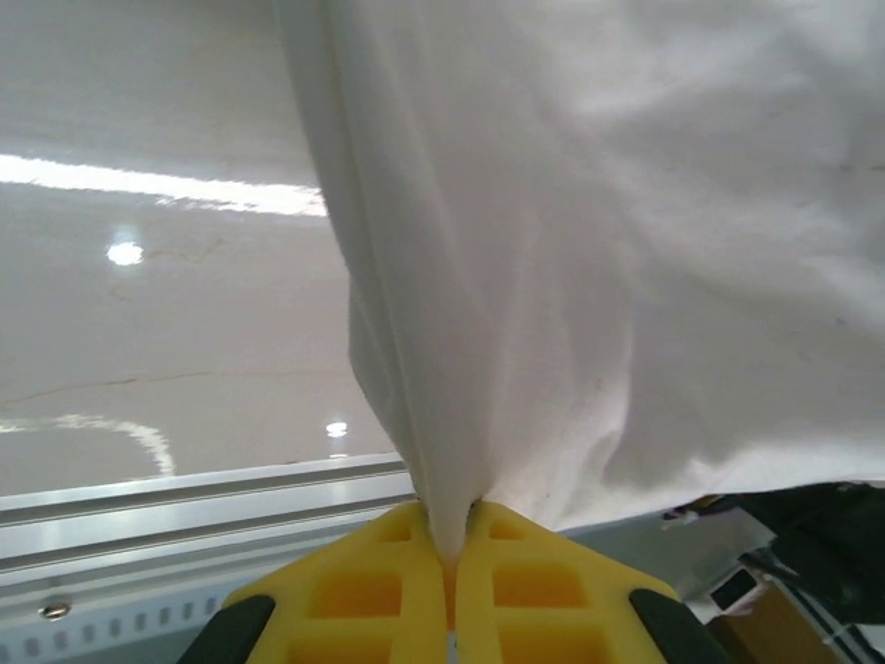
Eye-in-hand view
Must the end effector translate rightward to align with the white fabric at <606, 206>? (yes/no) yes
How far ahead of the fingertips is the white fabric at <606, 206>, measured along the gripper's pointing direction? 127 mm.
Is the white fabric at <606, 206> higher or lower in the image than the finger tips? Higher.
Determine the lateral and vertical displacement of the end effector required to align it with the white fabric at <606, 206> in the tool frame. Right: 56 mm; up: 28 mm.
